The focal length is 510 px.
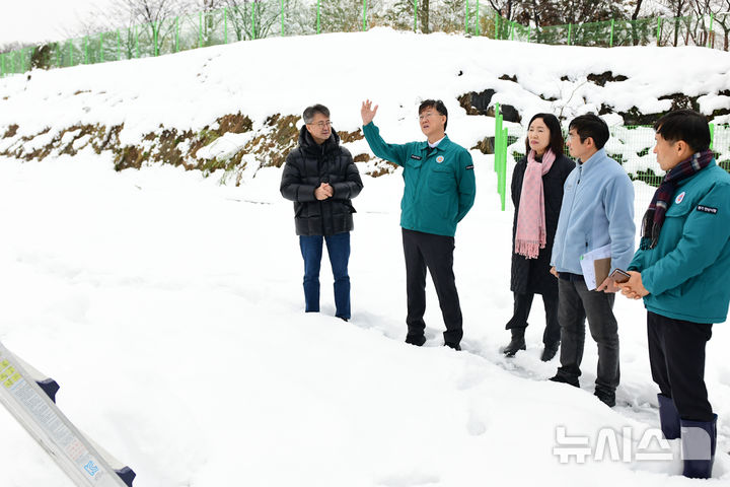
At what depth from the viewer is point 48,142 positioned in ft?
58.8

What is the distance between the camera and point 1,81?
25703 millimetres

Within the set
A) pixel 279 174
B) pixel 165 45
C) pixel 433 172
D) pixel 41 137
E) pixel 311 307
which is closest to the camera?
pixel 433 172

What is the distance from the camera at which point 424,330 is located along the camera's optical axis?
4203mm

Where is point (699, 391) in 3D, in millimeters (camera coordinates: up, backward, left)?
(-658, -2273, -1490)

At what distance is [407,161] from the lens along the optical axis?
401 cm

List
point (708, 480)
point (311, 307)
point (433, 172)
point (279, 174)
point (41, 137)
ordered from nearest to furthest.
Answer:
point (708, 480) → point (433, 172) → point (311, 307) → point (279, 174) → point (41, 137)

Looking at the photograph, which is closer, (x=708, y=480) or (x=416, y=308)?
(x=708, y=480)

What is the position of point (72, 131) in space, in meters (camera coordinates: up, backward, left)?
(3.91, -17.80, 10.21)

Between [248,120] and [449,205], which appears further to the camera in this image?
[248,120]

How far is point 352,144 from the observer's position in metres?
11.9

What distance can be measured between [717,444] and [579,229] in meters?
1.39

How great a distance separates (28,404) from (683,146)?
2673 millimetres

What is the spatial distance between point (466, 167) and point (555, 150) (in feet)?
2.18

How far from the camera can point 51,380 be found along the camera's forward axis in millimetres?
1718

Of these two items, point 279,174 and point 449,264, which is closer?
point 449,264

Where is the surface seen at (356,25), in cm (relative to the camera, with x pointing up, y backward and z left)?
(765, -1792, 30)

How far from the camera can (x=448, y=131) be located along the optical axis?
11398 millimetres

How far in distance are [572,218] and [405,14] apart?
1624 cm

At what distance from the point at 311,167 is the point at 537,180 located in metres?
1.79

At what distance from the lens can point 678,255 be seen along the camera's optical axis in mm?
2137

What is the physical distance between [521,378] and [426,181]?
1.53 metres

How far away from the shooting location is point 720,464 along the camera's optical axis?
2.42 metres
